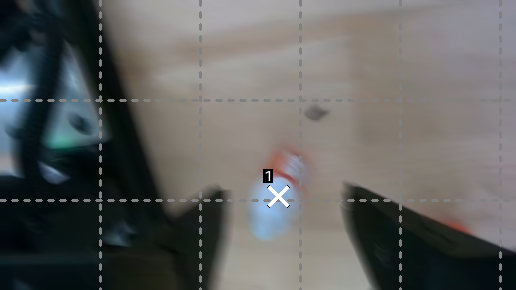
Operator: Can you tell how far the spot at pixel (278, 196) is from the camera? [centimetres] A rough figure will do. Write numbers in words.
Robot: Eleven centimetres
